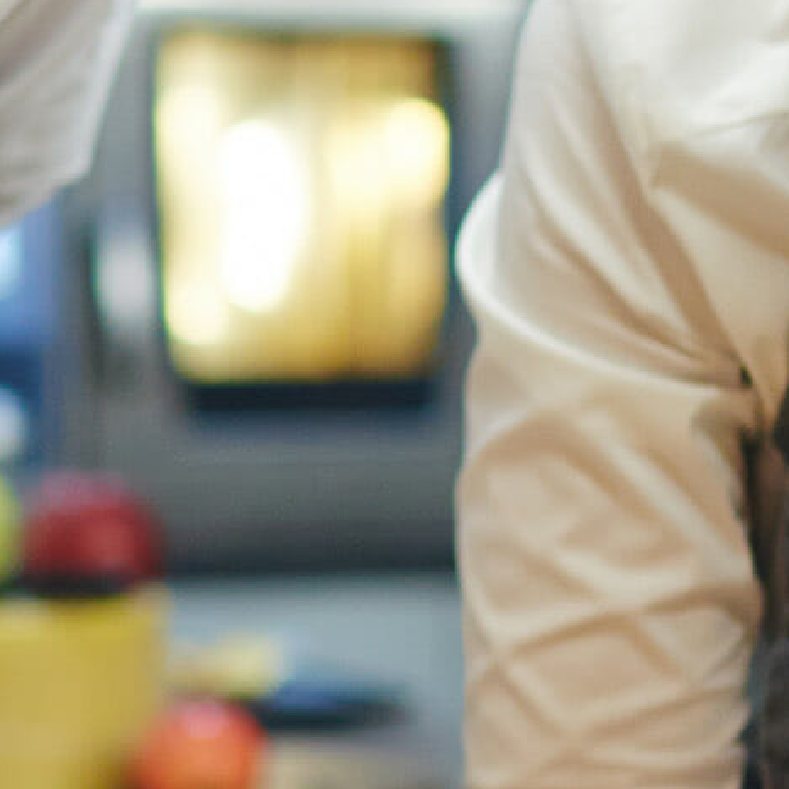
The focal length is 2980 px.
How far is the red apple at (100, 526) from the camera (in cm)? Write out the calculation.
Opposite edges: (22, 533), (160, 534)
True span: about 13.7 cm
Span in pixels = sqrt((160 - 22)^2 + (534 - 533)^2) = 138 px
Depth = focal length * true span / span in pixels = 2980 * 13.7 / 138 = 295.8 cm
